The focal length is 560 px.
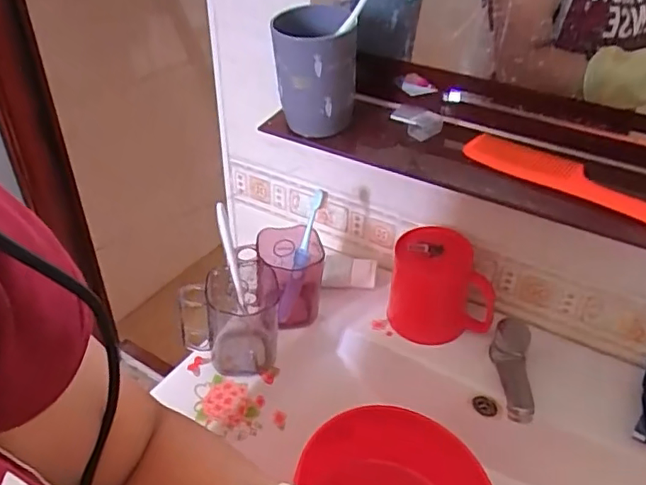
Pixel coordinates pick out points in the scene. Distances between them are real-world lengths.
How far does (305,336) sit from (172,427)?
34.6 cm

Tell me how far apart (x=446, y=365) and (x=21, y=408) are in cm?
48.9

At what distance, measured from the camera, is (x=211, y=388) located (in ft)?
1.93

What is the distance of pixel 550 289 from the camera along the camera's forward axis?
636 millimetres

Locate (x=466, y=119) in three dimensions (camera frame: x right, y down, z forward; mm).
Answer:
(154, -132, 595)

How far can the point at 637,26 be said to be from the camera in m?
1.01

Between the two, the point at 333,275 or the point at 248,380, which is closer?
the point at 248,380

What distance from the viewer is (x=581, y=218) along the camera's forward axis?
473mm

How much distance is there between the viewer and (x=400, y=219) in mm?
699

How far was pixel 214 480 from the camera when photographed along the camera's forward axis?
0.32 m

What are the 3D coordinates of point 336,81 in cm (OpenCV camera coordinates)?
(1.3, -15.2, 52.5)

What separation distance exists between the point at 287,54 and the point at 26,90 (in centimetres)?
84.3

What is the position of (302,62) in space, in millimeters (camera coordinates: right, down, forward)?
(-19, -167, 517)

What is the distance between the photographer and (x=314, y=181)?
739 mm

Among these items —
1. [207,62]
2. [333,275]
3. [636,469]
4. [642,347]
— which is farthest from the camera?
[207,62]

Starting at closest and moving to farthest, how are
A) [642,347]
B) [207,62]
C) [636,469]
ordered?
1. [636,469]
2. [642,347]
3. [207,62]

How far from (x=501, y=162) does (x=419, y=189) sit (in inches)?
4.98

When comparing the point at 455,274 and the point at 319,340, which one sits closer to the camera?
the point at 455,274

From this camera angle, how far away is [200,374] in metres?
0.61

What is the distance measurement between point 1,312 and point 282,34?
0.38 m

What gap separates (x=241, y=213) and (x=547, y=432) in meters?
0.52

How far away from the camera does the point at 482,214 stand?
0.62 meters

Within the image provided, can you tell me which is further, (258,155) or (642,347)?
(258,155)
